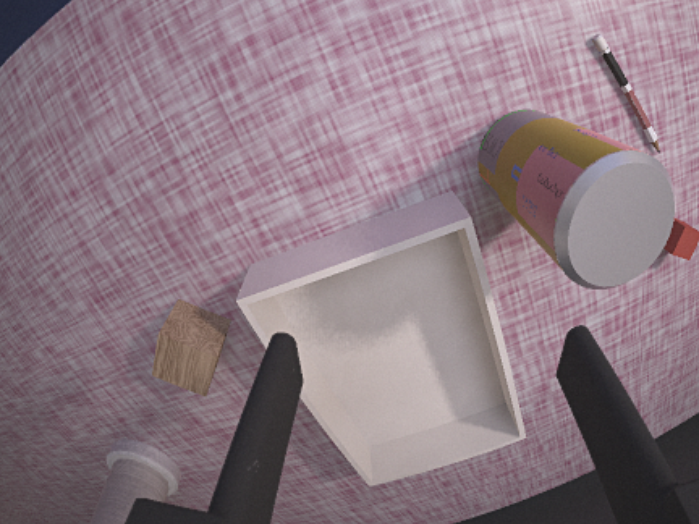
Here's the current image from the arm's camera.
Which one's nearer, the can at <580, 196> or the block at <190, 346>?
can

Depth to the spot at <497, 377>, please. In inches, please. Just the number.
13.5

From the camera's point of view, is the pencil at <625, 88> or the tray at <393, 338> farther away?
tray

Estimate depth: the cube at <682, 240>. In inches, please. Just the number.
10.1

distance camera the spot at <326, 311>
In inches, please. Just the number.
12.1

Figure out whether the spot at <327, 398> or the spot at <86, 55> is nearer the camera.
spot at <86, 55>

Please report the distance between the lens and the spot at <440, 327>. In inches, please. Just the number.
12.4

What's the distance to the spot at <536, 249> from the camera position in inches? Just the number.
11.3

